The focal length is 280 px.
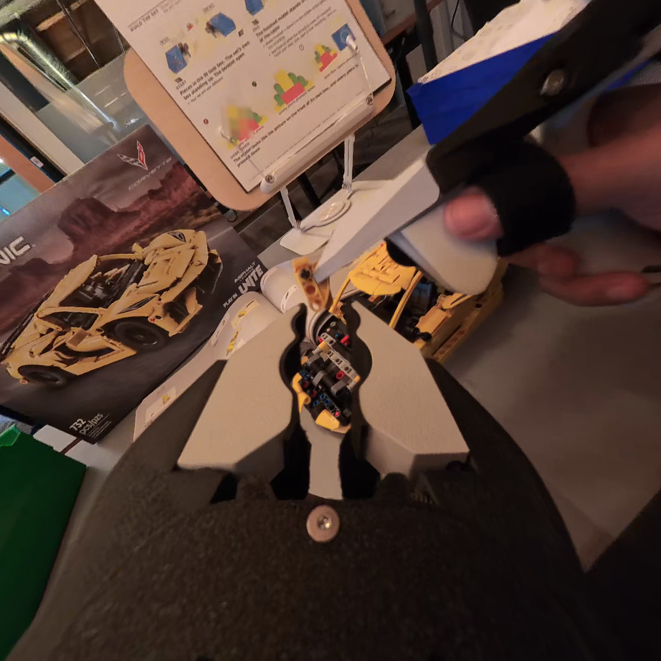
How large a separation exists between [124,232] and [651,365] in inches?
21.00

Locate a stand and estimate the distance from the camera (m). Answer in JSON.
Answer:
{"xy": [160, 102], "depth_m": 0.370}

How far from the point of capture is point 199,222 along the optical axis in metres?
0.421

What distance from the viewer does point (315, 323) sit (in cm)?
30.8

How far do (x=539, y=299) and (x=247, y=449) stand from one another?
249mm

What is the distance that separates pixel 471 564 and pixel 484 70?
560mm

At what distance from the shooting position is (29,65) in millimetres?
2612

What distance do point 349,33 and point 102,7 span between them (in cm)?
31.8

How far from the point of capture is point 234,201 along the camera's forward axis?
1.341 ft

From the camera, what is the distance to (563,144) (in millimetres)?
102

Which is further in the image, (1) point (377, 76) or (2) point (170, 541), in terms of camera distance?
(1) point (377, 76)

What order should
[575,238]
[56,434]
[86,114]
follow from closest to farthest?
[575,238] → [56,434] → [86,114]

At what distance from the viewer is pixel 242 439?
0.068 m

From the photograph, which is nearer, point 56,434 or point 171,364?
point 171,364

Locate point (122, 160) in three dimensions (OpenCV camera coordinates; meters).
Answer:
(-0.268, -0.218, 0.356)

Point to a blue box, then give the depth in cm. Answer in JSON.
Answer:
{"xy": [465, 93], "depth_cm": 42.9}

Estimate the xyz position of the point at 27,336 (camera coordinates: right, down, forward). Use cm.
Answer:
(-38.1, 0.8, 34.8)

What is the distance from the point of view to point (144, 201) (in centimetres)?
37.9

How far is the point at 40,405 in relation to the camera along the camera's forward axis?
0.371m
